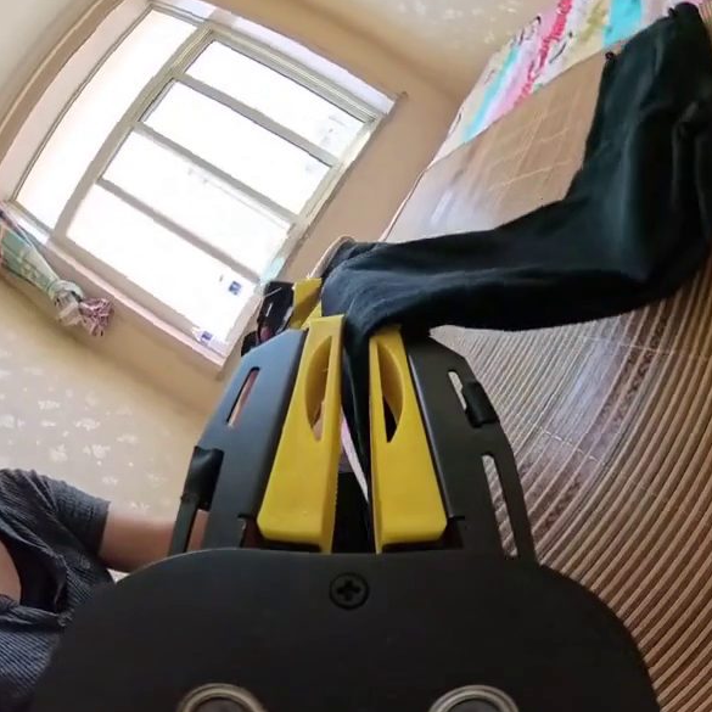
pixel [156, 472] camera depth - 1.2 m
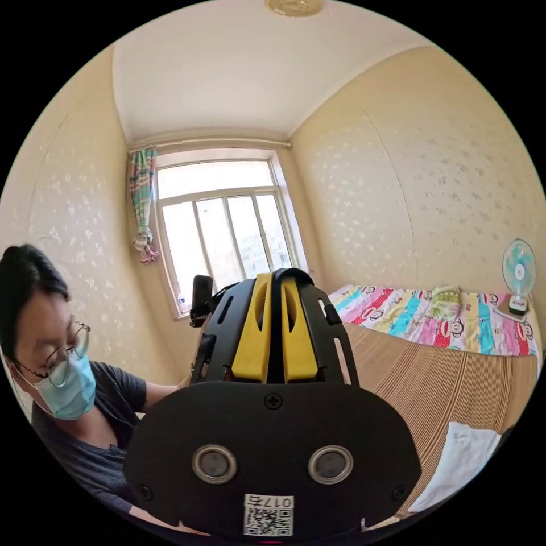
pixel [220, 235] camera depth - 2.0 m
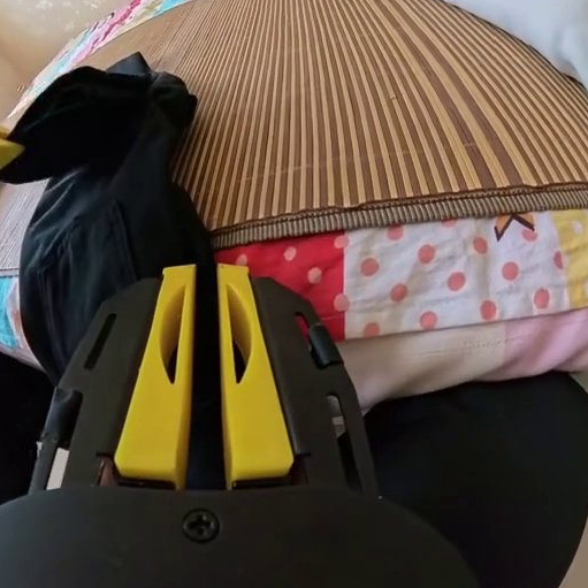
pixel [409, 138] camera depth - 0.2 m
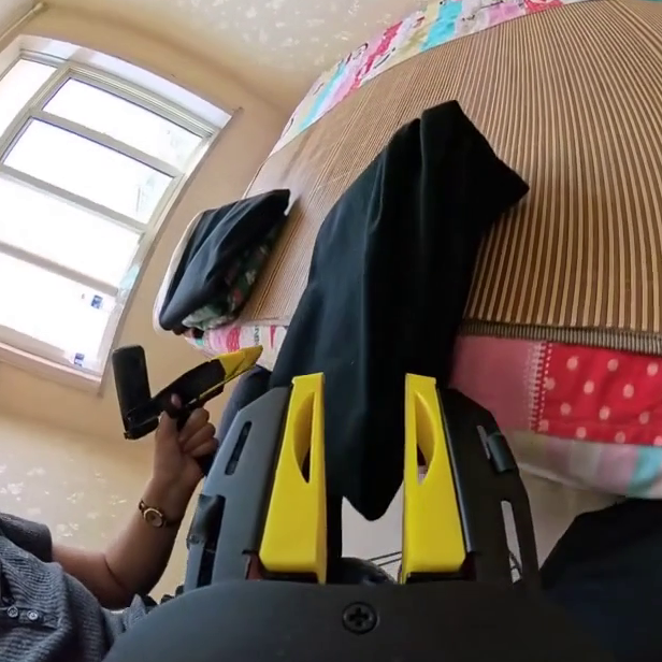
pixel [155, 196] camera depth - 1.7 m
